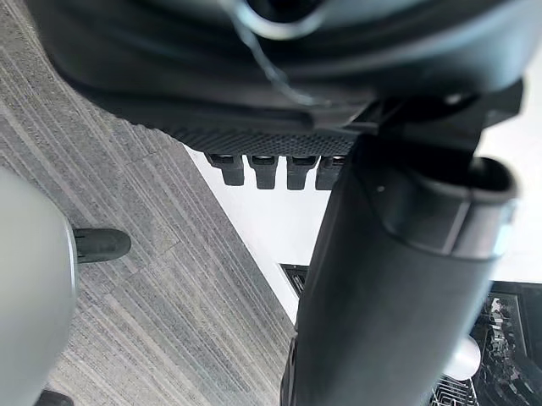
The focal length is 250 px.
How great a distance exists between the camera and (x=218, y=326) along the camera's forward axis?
2.370 ft

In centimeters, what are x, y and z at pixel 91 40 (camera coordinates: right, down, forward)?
(-3.0, -2.8, 3.9)

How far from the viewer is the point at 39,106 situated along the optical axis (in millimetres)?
480

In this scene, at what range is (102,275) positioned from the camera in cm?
54.5

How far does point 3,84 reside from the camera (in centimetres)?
44.5

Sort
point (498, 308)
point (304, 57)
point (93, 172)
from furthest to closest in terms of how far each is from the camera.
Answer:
point (93, 172) > point (498, 308) > point (304, 57)

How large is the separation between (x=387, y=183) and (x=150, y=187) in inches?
26.05

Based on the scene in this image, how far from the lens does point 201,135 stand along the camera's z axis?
0.243 feet

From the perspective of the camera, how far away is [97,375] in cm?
53.0

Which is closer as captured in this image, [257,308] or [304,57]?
[304,57]

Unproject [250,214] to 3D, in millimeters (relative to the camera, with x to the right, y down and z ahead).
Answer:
(-86, -5, 685)

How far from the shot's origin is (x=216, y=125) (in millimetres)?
55

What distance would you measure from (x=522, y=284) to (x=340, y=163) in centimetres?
44.7

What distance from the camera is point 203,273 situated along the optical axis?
2.291 ft

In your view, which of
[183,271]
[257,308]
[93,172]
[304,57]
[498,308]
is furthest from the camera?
[257,308]

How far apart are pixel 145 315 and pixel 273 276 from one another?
38.1 cm

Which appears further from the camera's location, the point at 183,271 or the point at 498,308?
the point at 183,271

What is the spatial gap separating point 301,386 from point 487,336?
23.05 inches

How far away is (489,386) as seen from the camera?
0.542 metres

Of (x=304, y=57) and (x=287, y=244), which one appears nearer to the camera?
(x=304, y=57)

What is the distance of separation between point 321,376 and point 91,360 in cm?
66.9

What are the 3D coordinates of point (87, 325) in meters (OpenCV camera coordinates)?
(-0.400, 0.225, 0.524)

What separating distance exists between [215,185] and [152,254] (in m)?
0.234
